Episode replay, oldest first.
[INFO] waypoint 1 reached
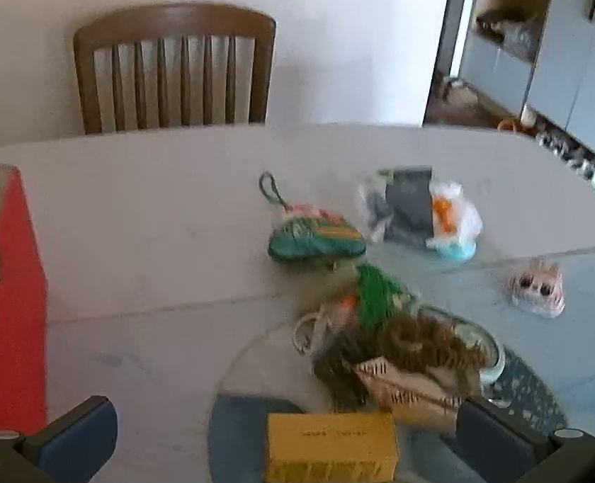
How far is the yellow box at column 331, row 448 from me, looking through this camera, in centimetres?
Around 25.8 cm.

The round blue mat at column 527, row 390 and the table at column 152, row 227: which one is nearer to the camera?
the round blue mat

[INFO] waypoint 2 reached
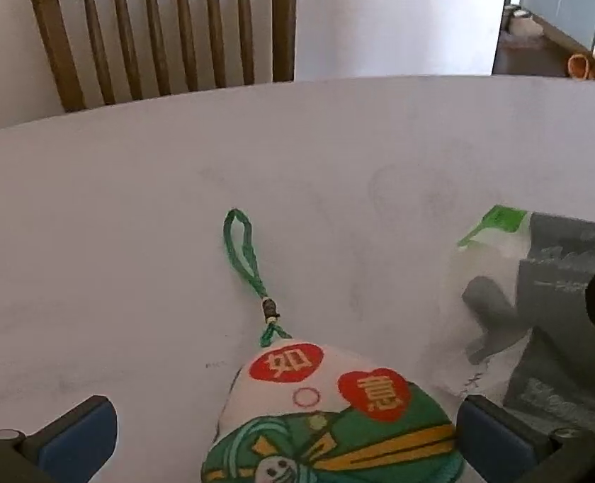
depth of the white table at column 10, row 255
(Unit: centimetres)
23.3 cm.

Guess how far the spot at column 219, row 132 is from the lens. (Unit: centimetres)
Somewhere near 30.2 cm.

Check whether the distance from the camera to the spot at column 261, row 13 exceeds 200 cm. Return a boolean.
False

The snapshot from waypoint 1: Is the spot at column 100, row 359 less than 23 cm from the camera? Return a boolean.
False

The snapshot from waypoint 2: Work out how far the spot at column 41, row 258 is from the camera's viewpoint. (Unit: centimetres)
23.1 cm or so.

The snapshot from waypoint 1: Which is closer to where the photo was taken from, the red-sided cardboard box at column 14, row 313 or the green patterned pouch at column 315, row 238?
That would be the red-sided cardboard box.

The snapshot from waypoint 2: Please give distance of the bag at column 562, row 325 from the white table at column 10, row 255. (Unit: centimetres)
Roughly 23.9 cm in a straight line.

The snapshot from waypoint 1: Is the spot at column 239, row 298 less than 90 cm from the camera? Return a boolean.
True

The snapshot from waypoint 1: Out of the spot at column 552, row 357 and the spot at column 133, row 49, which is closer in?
The spot at column 552, row 357.

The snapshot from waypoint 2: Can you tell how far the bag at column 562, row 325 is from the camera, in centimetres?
Roughly 15.2 cm.

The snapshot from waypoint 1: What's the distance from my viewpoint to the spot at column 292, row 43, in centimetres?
Close to 124.9 cm.

